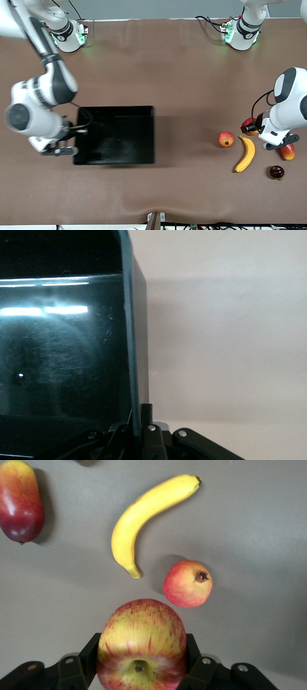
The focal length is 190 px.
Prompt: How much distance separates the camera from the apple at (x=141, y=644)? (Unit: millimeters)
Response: 116

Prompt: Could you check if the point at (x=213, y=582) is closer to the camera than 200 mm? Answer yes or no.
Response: no

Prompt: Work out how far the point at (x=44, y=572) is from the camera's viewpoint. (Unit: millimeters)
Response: 358

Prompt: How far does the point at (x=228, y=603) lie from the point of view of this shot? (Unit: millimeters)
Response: 357

